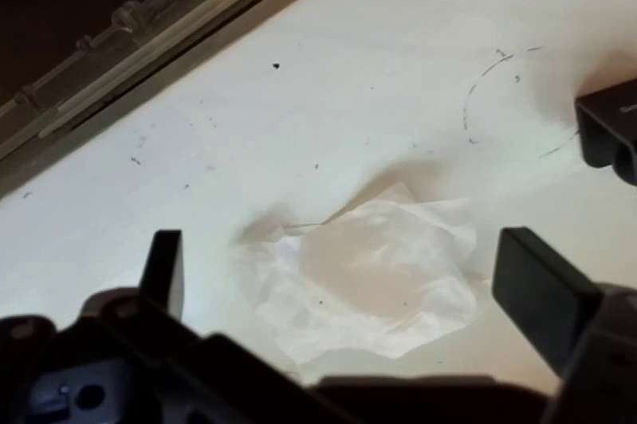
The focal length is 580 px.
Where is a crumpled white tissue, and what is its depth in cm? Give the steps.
Pixel: (374, 271)
Edges: (262, 319), (475, 242)
Span in the image = sqrt((475 - 262)^2 + (319 - 242)^2) = 226 px
Actual span ≈ 15.2 cm
Depth = focal length * actual span / span in the image = 580 * 15.2 / 226 = 39.0 cm
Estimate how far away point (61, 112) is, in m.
0.489
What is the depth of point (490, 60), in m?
0.344
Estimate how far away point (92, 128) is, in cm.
39.6
